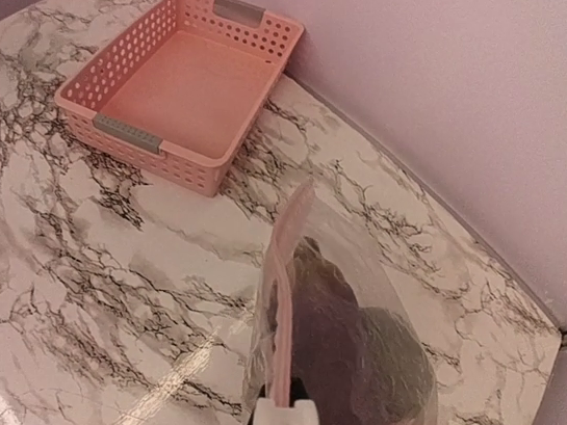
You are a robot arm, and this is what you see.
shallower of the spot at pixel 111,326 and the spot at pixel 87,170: The spot at pixel 111,326
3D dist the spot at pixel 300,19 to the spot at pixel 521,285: 52.0 cm
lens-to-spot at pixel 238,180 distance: 42.0 cm
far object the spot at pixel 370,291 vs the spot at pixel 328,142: The spot at pixel 328,142
